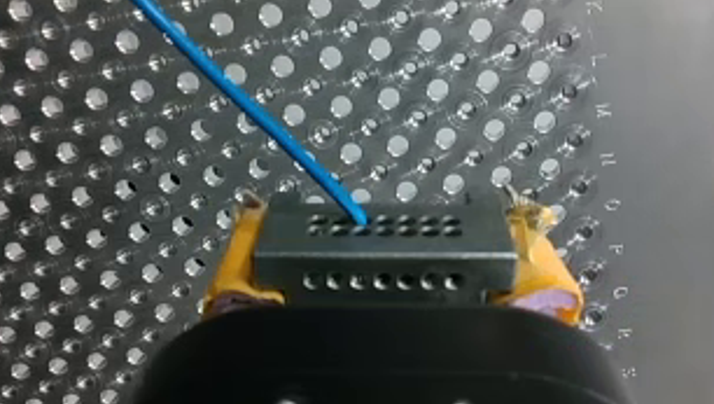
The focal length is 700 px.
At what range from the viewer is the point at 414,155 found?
294 mm

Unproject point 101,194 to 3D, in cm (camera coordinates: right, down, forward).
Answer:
(-11.3, -0.3, 31.8)

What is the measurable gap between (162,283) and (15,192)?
0.246 feet

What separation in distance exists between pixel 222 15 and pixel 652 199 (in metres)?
0.198

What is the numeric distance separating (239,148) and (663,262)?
197mm

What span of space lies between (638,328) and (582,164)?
9.0cm

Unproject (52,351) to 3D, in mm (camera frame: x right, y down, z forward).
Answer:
(-146, 72, 347)

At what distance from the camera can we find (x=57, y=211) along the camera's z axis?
322 mm

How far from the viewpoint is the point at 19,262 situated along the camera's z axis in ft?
1.089

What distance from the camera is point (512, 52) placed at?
280mm

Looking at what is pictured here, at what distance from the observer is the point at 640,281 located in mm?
317

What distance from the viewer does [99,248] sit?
327mm

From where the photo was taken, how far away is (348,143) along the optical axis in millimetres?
296

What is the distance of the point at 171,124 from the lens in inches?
11.96

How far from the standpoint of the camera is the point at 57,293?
33.6 cm

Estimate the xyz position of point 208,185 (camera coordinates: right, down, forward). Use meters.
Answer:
(-0.065, -0.007, 0.312)

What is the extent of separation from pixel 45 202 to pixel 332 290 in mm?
247

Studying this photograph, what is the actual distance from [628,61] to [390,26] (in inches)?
3.86
